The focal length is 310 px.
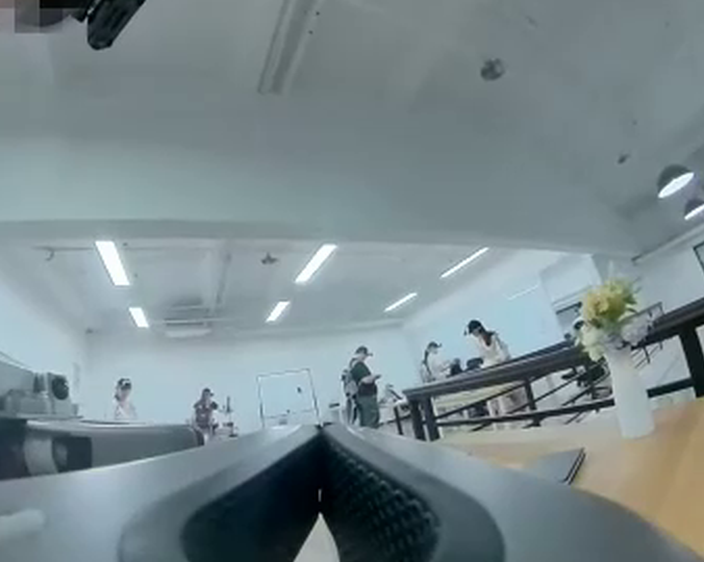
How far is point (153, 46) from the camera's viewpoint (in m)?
1.701

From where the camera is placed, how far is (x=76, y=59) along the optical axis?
59.13 inches

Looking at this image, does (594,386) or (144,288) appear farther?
(144,288)

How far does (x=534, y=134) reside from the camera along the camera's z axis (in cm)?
350.0

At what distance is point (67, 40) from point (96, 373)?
5563mm

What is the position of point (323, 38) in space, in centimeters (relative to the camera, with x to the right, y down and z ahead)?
(-18.8, -192.9, 211.0)

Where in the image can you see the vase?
[627,388]

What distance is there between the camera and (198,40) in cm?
179.8

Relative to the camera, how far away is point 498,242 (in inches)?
121.57

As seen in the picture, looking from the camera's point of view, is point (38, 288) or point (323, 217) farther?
point (38, 288)

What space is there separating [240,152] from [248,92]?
0.700 meters

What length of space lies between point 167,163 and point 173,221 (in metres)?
0.471

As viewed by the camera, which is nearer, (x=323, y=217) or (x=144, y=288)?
(x=323, y=217)

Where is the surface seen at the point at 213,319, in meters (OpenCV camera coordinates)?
(-2.687, 0.767, 5.734)

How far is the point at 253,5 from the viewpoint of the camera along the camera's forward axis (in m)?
1.673

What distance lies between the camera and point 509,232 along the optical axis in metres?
3.117

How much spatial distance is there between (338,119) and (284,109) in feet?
1.611

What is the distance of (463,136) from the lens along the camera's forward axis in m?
3.301

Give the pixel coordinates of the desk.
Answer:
(673, 486)
